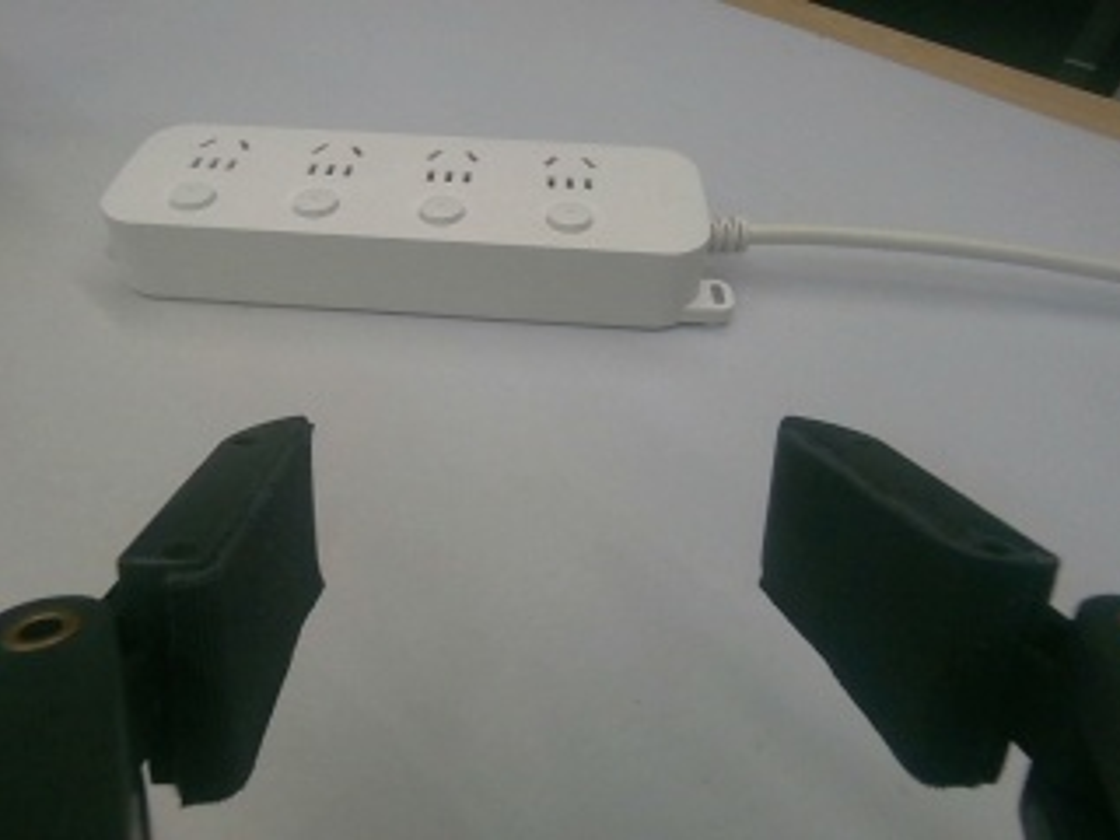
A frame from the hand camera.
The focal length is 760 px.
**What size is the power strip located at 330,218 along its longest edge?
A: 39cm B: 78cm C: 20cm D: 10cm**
C

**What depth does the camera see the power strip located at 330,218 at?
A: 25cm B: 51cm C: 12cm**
A

